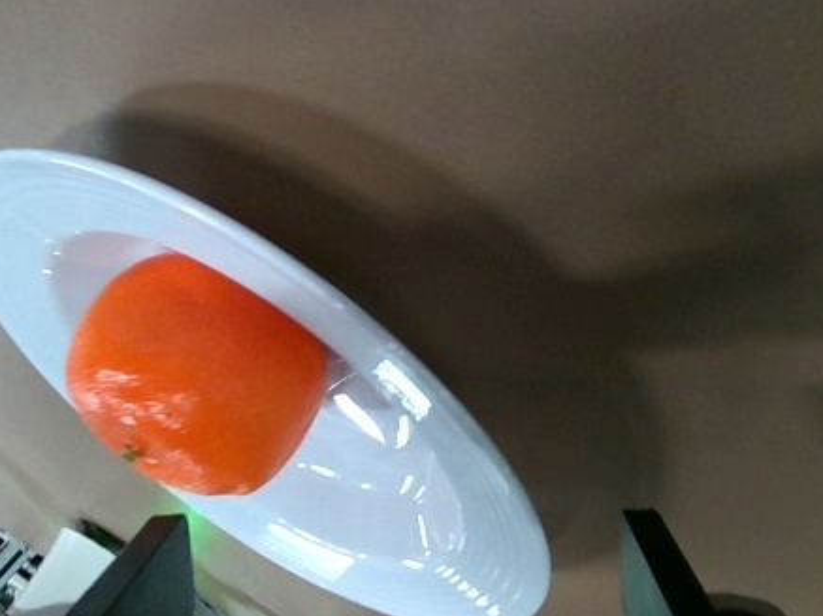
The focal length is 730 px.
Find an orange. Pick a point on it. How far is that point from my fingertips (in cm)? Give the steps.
Where the fingertips would meet: pixel (408, 522), depth ≈ 16.4 cm
Orange: pixel (198, 381), depth ≈ 19.3 cm
Ahead = object depth − fingertip depth = 19.3 − 16.4 = 2.9 cm
Right of the fingertips ≈ -5.8 cm
Down from the fingertips ≈ -2.7 cm
Straight-line distance = √(ahead² + right² + down²) = √(2.9² + (-5.8)² + (-2.7)²) = 7.0 cm
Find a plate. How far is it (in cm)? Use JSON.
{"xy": [396, 509], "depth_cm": 26.3}
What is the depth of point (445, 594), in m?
0.258
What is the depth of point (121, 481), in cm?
52.7
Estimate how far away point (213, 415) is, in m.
0.196
